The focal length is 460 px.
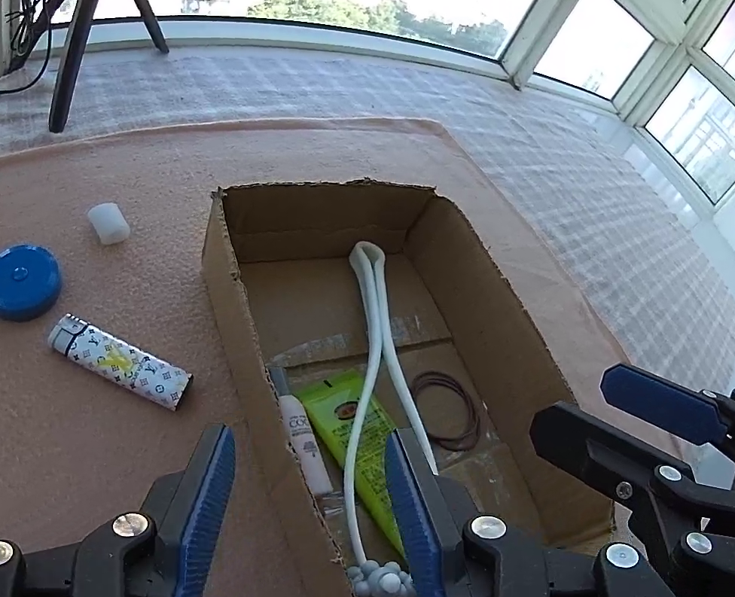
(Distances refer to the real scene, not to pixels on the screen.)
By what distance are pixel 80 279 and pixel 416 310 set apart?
226mm

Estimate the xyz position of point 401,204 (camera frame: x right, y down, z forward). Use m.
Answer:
(0.025, -0.066, 0.323)

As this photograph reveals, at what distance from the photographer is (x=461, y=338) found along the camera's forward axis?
32.4 cm

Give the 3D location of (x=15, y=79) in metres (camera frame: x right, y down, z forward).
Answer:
(-0.336, -0.224, 0.319)

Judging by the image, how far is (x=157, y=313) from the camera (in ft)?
0.826

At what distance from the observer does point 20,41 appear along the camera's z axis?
301 millimetres

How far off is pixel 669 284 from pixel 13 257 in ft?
2.625

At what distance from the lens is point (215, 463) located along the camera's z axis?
96mm

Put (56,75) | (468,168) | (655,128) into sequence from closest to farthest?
1. (56,75)
2. (468,168)
3. (655,128)

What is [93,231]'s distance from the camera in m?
0.266

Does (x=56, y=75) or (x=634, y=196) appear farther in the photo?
(x=634, y=196)

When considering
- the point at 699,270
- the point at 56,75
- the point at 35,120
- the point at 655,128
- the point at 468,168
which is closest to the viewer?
the point at 35,120

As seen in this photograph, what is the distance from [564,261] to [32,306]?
0.497m

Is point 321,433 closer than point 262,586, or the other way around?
point 262,586

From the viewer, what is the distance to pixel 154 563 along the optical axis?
65 mm

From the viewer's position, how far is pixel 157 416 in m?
0.217

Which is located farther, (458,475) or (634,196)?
(634,196)

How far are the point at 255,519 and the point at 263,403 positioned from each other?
0.215ft

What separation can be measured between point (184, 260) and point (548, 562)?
27.0cm

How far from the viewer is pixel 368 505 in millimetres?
221

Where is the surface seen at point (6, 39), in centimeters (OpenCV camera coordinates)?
(-34.2, -26.4, 29.8)

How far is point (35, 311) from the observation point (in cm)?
21.2

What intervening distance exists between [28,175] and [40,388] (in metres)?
0.177
